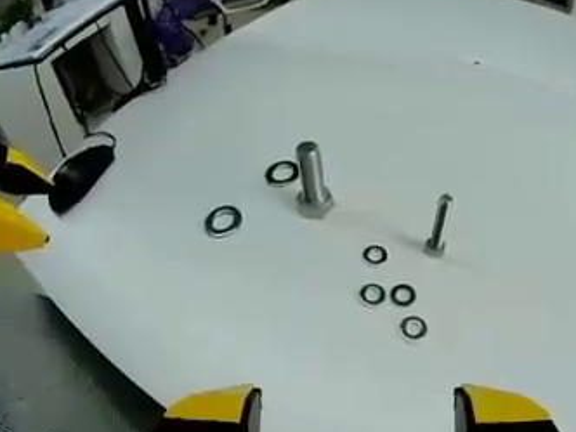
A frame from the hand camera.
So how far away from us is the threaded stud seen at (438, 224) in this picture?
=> about 10.0 inches
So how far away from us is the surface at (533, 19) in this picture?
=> about 25.4 inches
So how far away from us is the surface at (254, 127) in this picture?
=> about 17.1 inches
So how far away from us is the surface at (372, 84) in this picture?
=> about 18.4 inches
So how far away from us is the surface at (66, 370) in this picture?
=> about 11.0 inches
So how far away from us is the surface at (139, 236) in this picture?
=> about 13.6 inches
